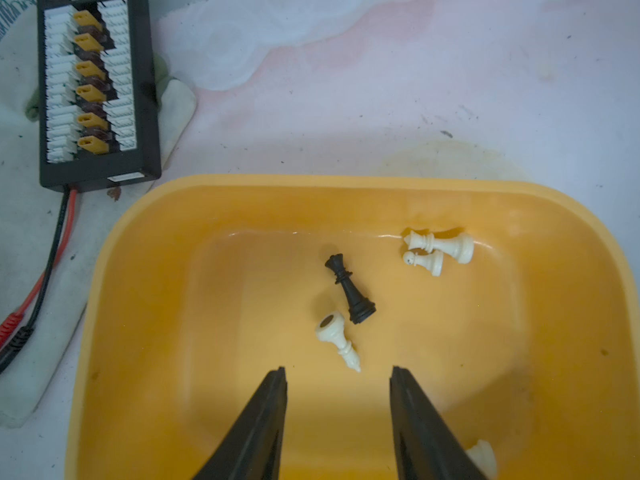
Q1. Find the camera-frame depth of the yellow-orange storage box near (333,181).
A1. About 12.7 centimeters

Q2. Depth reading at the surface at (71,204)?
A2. About 19.0 centimeters

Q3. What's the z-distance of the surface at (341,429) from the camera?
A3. About 17.1 centimeters

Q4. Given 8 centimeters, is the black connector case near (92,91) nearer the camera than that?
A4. No

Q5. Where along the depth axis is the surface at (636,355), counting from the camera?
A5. About 10.7 centimeters

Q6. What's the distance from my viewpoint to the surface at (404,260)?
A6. About 17.8 centimeters

